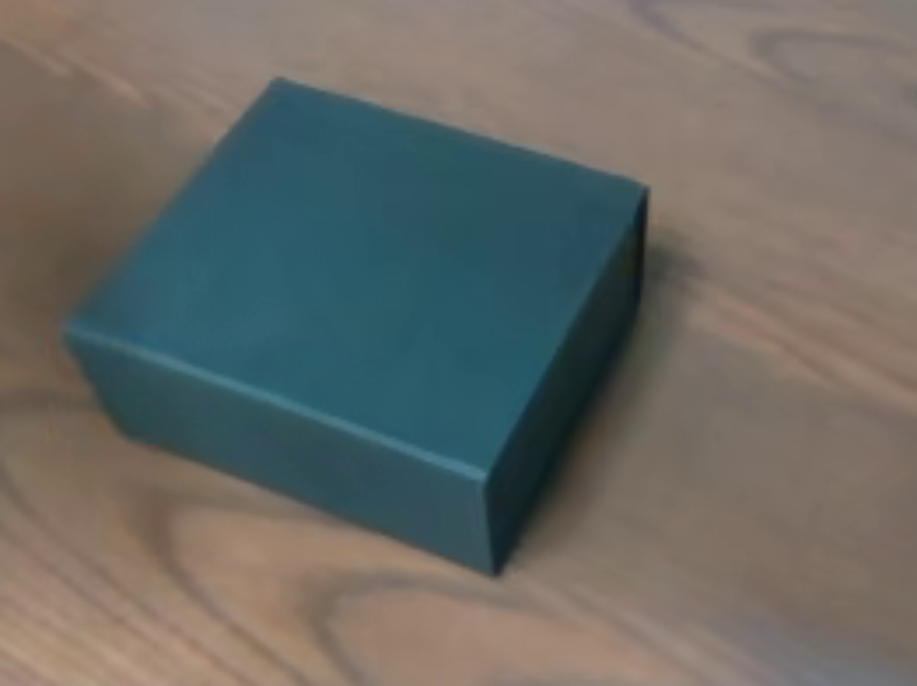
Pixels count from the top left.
width across the box:
21 centimetres
the box depth estimate:
48 centimetres
